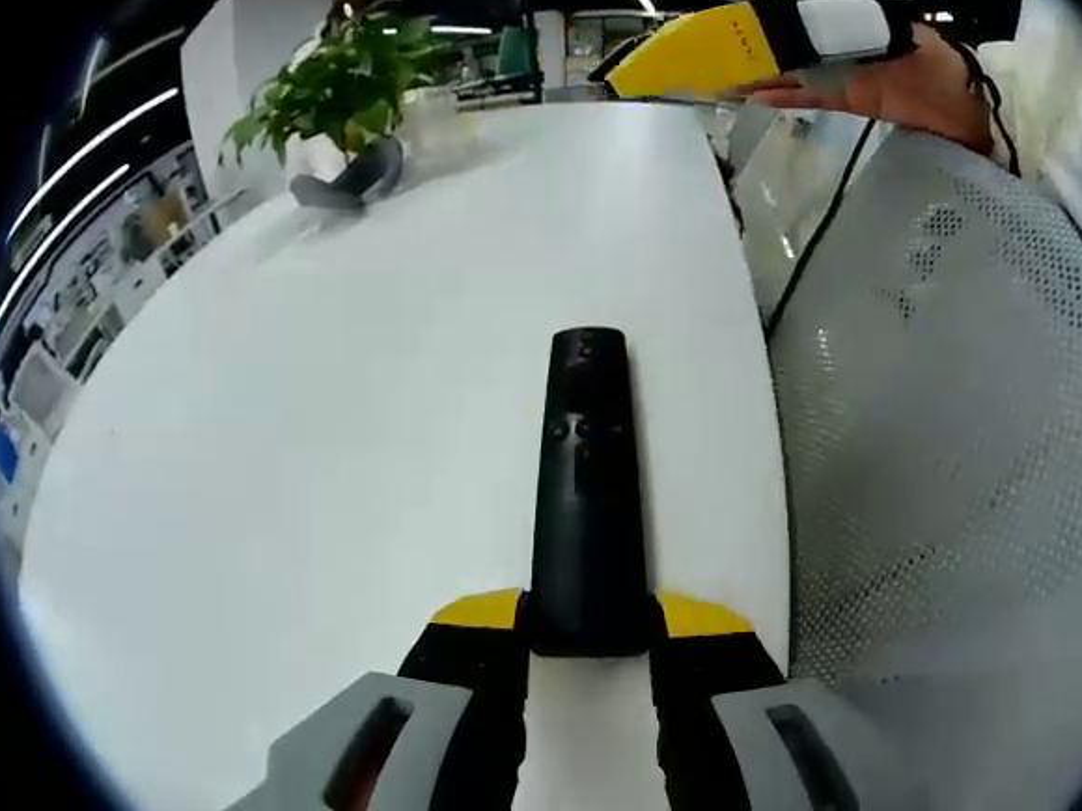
Operator: For a 0.02 m opening, is the black remote control at 588,606 narrow enough?
Robot: No
Operator: What is the depth value of the black remote control at 588,606? Measure in meters. No need to be exact.
Robot: 0.10
